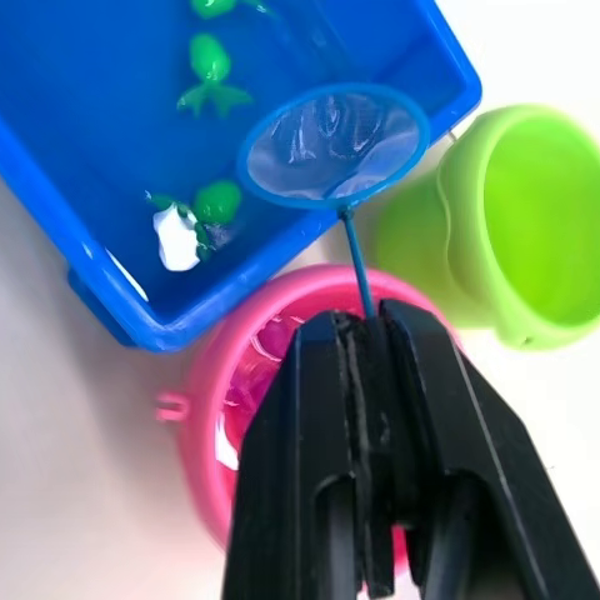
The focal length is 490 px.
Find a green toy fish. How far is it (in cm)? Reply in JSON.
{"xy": [210, 63], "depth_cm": 23.0}
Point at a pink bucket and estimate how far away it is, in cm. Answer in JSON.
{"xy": [214, 411], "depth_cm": 16.4}
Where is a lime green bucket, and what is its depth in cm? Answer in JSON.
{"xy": [541, 180], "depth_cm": 26.5}
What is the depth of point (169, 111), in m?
0.226
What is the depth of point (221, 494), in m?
0.165
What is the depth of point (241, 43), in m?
0.246
